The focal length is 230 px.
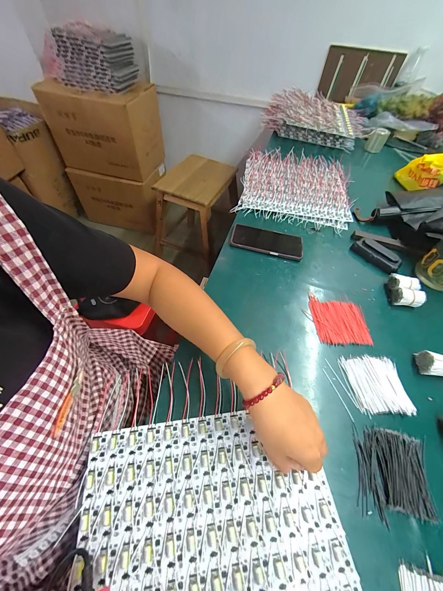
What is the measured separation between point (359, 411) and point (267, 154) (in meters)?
0.734

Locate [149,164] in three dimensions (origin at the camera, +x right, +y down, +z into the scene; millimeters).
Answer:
(-409, -743, 1325)

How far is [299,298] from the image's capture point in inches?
18.29

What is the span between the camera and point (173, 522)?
0.863 ft

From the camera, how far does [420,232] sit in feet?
1.699

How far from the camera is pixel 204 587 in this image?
0.784 ft

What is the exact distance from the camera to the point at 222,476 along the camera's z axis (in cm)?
29.1

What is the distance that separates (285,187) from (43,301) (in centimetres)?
63.4

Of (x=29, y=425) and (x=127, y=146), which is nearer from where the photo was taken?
(x=29, y=425)

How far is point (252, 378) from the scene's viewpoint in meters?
0.263

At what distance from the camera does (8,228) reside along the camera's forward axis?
0.185 m

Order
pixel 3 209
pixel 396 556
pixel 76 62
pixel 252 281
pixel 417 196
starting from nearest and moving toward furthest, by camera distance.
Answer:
1. pixel 3 209
2. pixel 396 556
3. pixel 252 281
4. pixel 417 196
5. pixel 76 62

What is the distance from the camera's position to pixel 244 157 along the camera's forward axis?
111.0 cm

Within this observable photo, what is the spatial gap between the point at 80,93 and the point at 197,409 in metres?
1.425

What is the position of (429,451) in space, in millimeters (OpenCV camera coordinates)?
(289, 217, 326)

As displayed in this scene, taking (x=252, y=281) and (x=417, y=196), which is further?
(x=417, y=196)

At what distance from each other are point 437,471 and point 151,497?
373mm

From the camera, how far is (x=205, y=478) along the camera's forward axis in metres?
0.288

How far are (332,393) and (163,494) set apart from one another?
0.268 metres

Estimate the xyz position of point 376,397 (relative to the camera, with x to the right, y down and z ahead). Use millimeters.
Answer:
(238, 156, 360)

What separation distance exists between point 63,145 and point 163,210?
0.623 meters

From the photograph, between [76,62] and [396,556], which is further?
[76,62]

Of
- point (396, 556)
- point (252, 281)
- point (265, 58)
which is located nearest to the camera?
point (396, 556)
